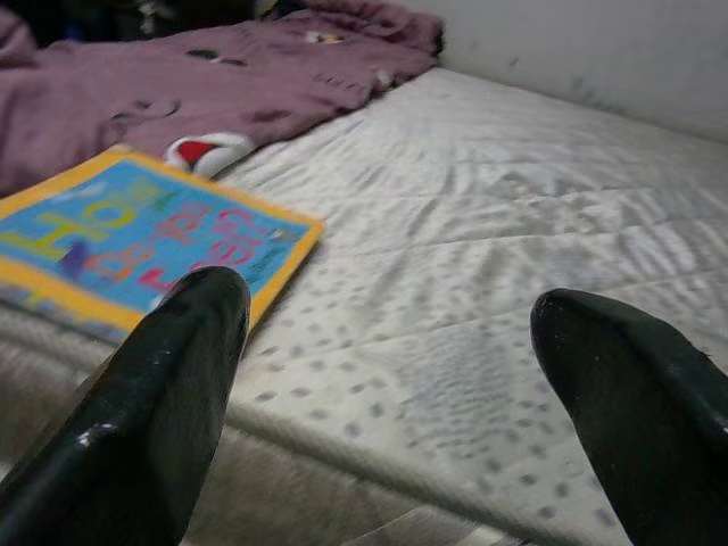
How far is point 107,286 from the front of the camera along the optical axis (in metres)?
0.262

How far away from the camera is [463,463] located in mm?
220

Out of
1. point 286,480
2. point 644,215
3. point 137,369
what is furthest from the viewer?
point 644,215

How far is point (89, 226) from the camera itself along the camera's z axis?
0.975 feet

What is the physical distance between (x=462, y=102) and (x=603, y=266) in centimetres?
62.7

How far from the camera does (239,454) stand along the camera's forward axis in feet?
0.695

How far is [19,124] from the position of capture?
1.117 feet

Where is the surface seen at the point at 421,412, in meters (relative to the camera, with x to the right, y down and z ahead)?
(0.028, 0.073, 0.241)

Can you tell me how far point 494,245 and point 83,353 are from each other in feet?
1.089

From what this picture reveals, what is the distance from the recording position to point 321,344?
271 mm

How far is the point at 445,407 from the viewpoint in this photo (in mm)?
247

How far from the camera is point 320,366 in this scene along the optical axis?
0.255 metres

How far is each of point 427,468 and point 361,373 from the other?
63mm

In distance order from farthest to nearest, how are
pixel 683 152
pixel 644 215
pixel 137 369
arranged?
pixel 683 152
pixel 644 215
pixel 137 369

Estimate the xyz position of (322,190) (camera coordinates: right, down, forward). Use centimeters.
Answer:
(-4.5, -8.1, 45.9)

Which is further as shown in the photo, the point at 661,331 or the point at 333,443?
the point at 333,443

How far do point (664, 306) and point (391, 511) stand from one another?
31.8cm

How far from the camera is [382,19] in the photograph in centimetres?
124.6

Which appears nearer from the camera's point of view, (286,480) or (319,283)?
(286,480)

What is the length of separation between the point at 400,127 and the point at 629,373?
2.246 feet

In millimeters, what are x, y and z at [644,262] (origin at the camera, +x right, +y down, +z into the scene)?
(277, -10, 461)

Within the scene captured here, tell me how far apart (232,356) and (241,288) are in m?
0.015

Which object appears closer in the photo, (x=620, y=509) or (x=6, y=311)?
(x=620, y=509)
